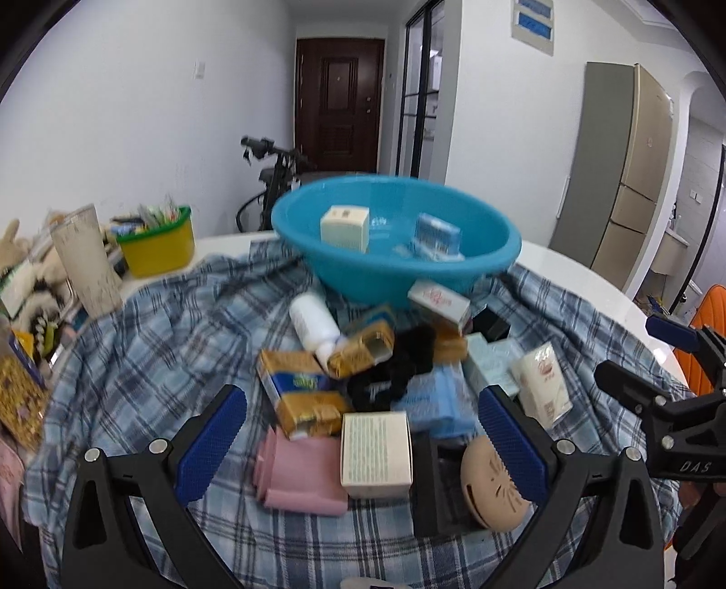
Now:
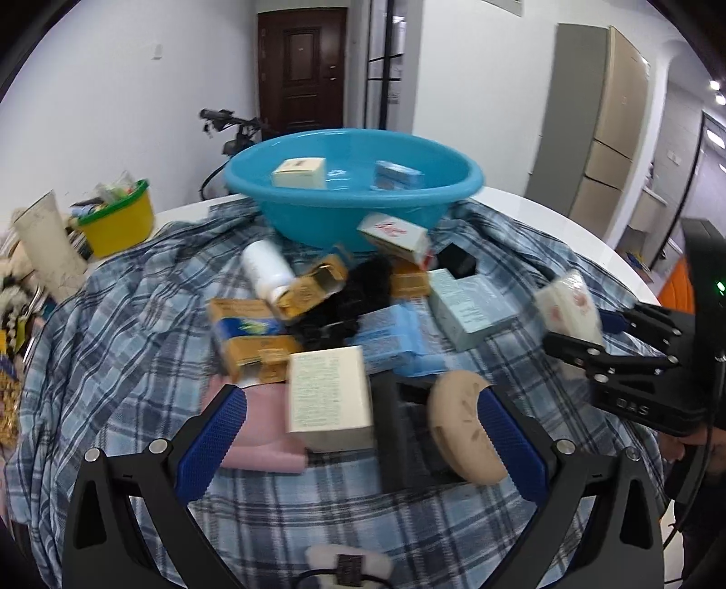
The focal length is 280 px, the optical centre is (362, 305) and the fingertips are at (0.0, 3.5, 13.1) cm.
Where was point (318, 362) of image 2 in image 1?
[368, 424]
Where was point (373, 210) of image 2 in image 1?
[421, 276]
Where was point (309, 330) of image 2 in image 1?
[357, 390]
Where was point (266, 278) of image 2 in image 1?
[314, 333]
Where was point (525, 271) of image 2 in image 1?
[552, 336]
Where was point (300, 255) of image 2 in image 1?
[344, 307]
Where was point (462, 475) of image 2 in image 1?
[483, 524]
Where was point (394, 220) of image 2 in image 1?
[440, 289]
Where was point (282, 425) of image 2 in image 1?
[331, 477]
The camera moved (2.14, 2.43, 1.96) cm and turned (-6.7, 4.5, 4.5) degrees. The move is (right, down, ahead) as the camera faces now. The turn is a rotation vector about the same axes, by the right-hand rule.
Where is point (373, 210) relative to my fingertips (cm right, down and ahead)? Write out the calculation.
Match in image 1: (421, 276)
Lens distortion: too large to triangulate
Depth by eye ≈ 23.5 cm
Right of the camera ≈ 1.0 cm
Down from the camera ≈ -8.4 cm
From the fingertips = (right, down, depth) − fingertips = (1.0, -8.4, 23.5) − (0.0, 3.5, 13.1) = (1.0, -11.9, 10.4) cm
Between the fingers? no
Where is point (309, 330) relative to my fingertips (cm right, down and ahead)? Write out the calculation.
Match in image 1: (357, 390)
Lens distortion: small
With the camera's turn undone = (357, 390) rotated by (6.7, -4.5, -4.5) degrees = (341, 357)
Parallax in x = 341 − 309 = 32 px
Pixels from centre = 341 − 362 = -21 px
Depth = (focal length × move right − pixels from centre × move ahead) ÷ parallax = (280 × 2.14 − (-21) × 1.96) ÷ 32 = (599.2 − (-41.16)) ÷ 32 = 640.36 ÷ 32 = 20.0 cm
Right of the camera = (x − centre x) × depth ÷ focal length = (309 − 362) × 20.0 ÷ 280 = -3.8 cm
Down from the camera = (y − centre y) × depth ÷ focal length = (330 − 305) × 20.0 ÷ 280 = 1.8 cm
From the fingertips = (right, down, depth) − fingertips = (-3.8, 1.8, 20.0) − (0.0, 3.5, 13.1) = (-3.8, -1.7, 6.9) cm
Between the fingers? no
